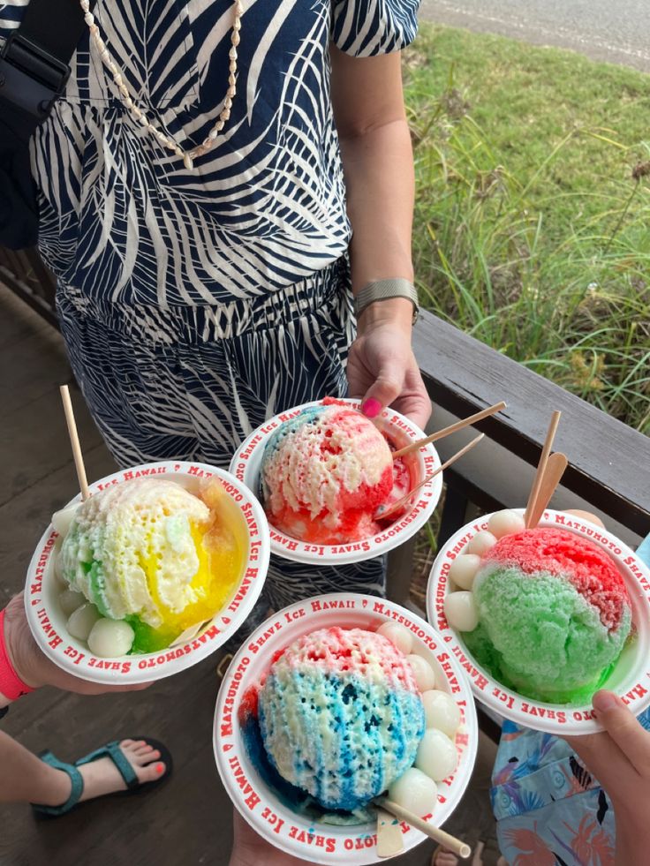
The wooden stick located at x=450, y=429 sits six hundred eighty-three millimetres from the camera.
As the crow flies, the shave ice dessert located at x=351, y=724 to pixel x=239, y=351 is three hundred nineteen millimetres.
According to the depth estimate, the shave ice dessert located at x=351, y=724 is five hundred eighty-seven millimetres from the camera.
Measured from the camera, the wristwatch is seven hundred sixty-five millimetres away.
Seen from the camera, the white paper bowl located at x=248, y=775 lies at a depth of five hundred ninety-one millimetres.
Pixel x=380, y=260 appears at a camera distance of seven hundred seventy-four millimetres.
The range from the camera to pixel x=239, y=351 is seven hundred twenty-three millimetres.
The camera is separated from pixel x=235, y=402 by seven hundred sixty-two millimetres.
